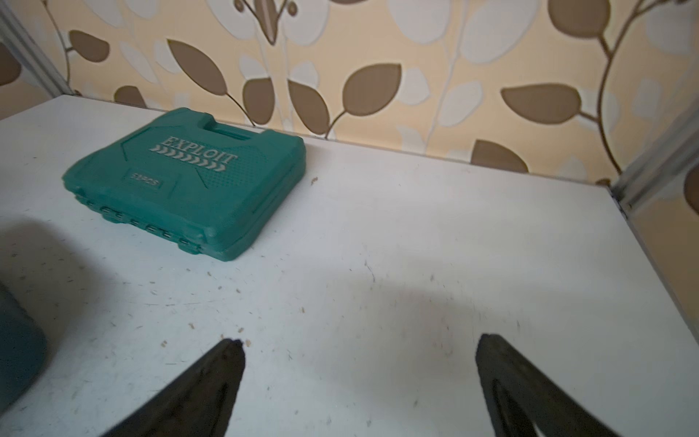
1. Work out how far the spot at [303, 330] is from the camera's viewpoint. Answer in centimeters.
~23.6 centimeters.
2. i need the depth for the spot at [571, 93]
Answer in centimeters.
~35.5 centimeters.
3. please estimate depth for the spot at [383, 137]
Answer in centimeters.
~45.2 centimeters.
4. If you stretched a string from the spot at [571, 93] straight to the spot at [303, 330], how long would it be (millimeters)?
~467 millimeters.
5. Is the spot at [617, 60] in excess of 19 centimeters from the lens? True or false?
True.
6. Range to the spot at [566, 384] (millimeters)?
~208 millimeters.
